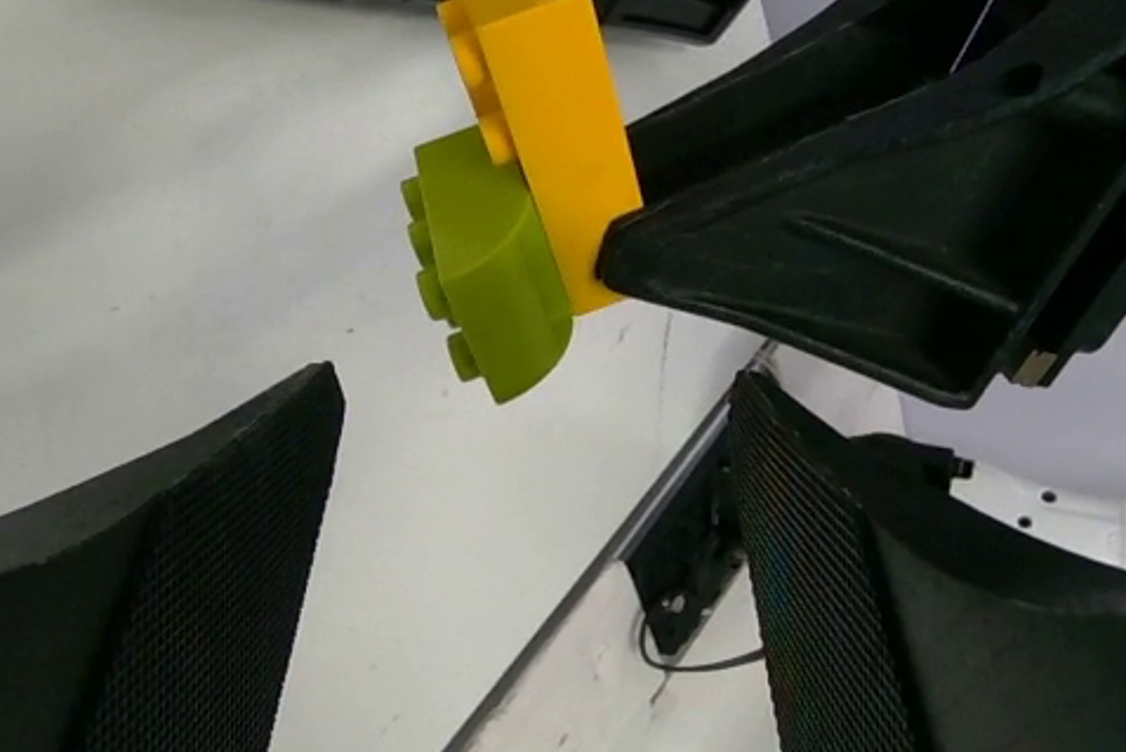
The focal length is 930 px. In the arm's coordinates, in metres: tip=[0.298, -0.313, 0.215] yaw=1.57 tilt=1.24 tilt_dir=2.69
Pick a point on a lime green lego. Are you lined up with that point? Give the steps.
Lime green lego: at (488, 279)
Where the gripper would land if it went straight down: (27, 386)
Error right in the picture ≈ -0.002 m
Error up in the picture ≈ 0.017 m
Picture right, in the arm's axes = (cos(yaw), sin(yaw)) = (cos(1.57), sin(1.57)) = (0.001, 1.000)
Picture up, in the arm's axes = (-sin(yaw), cos(yaw)) = (-1.000, 0.001)
Move = error right * picture right + error up * picture up = -0.002 * (0.001, 1.000) + 0.017 * (-1.000, 0.001) = (-0.017, -0.002) m
Goal = tip + move = (0.298, -0.313) + (-0.017, -0.002) = (0.281, -0.315) m
Length of the move = sqrt((-0.017)^2 + (-0.002)^2) = 0.017 m
Lined up (within 0.02 m)? 0.017 < 0.02, so yes
